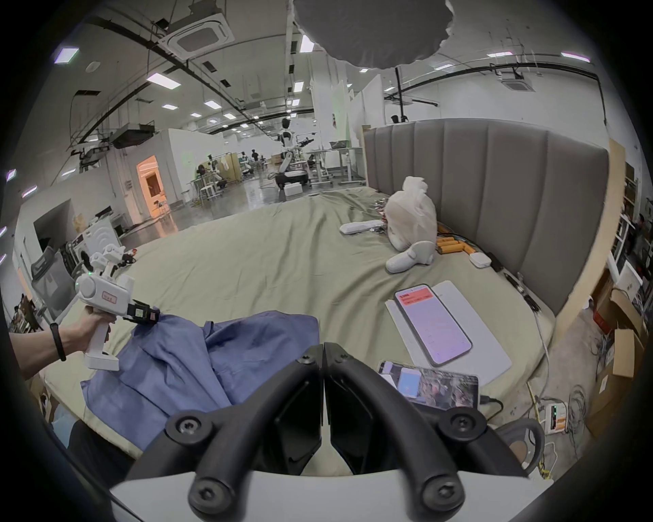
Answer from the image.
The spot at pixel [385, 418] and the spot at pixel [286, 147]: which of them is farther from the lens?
the spot at pixel [286, 147]
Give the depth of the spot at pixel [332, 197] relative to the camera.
97 cm
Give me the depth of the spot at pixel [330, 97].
432 cm
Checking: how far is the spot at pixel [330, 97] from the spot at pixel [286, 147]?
271 cm
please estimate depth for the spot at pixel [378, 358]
26 cm
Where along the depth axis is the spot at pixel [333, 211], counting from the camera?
79 cm
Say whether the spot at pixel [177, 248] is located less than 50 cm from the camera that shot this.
no
